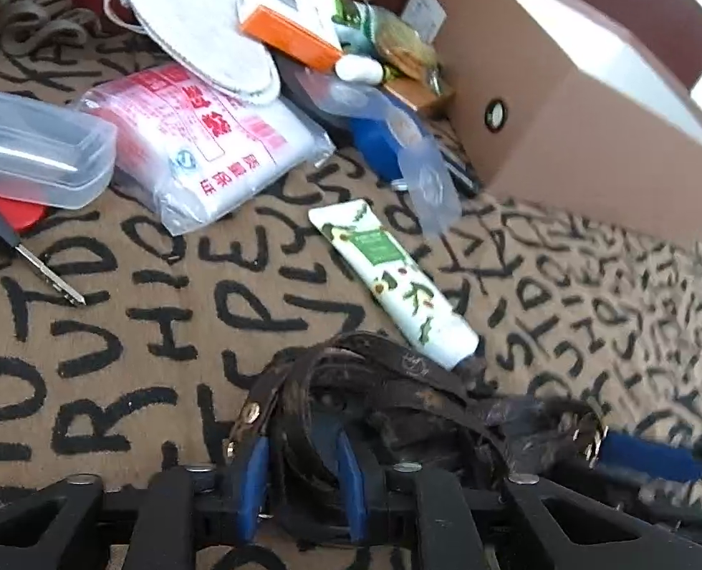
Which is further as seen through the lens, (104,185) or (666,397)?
(666,397)

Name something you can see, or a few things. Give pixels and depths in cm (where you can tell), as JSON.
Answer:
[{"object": "clear plastic case", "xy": [13, 145]}, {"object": "tangled brown strap", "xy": [377, 403]}, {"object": "white insole", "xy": [157, 23], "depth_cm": 24.5}, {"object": "small screwdriver", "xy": [26, 253], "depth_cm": 17.9}, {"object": "hand-cream tube", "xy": [393, 281], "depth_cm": 24.6}]

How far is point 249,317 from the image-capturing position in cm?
21.4

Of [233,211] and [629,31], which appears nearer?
[233,211]

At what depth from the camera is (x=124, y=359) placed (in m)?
0.178

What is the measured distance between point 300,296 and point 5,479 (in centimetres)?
14.2

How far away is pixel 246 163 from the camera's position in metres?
0.251

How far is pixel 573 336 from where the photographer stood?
30.6 cm

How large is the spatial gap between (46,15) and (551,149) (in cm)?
33.6

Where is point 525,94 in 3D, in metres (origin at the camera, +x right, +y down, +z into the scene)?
(0.122, -0.132, 0.341)

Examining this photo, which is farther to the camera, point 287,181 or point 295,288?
point 287,181

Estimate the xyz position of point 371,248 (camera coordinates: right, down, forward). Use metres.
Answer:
(0.010, -0.018, 0.260)

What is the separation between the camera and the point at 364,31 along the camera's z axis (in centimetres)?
36.9

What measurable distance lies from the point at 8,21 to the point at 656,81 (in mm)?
649

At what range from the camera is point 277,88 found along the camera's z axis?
29.1 centimetres

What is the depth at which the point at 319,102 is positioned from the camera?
29.3 cm

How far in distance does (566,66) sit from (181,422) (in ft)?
0.986

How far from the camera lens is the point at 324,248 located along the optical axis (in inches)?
10.25
